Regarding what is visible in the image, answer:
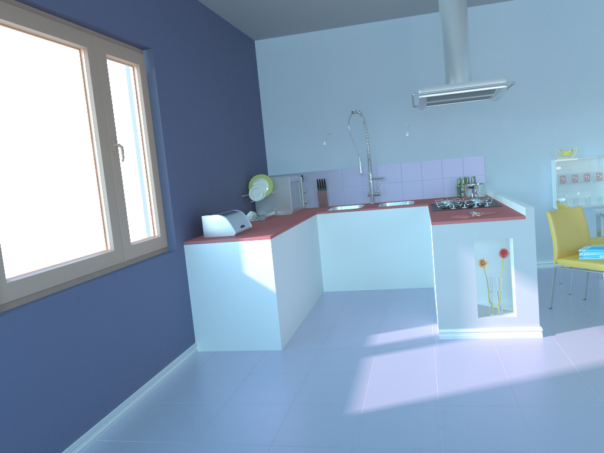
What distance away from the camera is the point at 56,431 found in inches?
86.4

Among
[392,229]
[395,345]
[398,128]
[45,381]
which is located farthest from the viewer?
[398,128]

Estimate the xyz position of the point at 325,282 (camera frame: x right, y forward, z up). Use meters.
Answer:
(0.22, 4.88, -0.53)

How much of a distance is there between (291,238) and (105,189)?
1.48 meters

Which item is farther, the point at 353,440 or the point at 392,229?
the point at 392,229

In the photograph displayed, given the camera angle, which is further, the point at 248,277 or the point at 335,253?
the point at 335,253

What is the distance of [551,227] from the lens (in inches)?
144

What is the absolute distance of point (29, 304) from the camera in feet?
6.99

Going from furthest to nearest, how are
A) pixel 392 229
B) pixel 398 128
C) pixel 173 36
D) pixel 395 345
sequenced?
pixel 398 128
pixel 392 229
pixel 173 36
pixel 395 345

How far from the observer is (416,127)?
16.8ft

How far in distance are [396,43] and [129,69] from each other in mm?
2777

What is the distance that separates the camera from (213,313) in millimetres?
3480

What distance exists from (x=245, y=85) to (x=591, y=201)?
3.34 m

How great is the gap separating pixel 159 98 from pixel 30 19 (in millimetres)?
1047

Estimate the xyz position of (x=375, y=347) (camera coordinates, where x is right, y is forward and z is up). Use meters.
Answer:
(0.46, 3.29, -0.76)

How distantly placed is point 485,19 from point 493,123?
3.14 feet

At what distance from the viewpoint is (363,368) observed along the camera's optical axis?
2.98m

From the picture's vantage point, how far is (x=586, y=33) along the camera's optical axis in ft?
15.4

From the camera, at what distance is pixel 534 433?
6.99 feet

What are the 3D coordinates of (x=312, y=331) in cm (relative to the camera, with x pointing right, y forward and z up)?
(7, 375, -75)

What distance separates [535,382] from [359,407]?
891mm

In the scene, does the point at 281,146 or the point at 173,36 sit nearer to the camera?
the point at 173,36

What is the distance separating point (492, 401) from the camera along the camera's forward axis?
2432 mm
